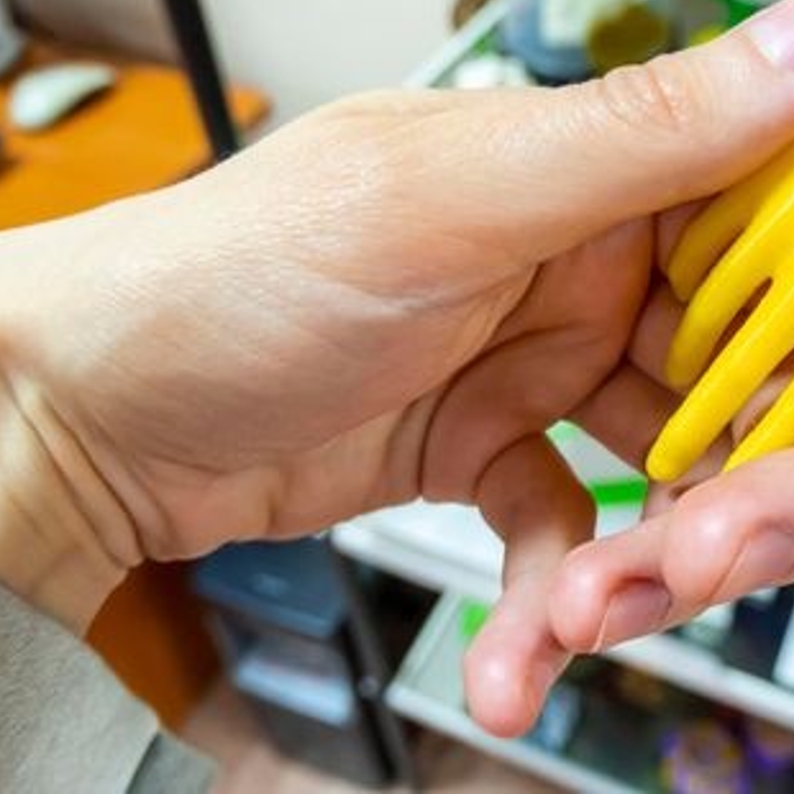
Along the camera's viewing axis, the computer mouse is 125 centimetres out.
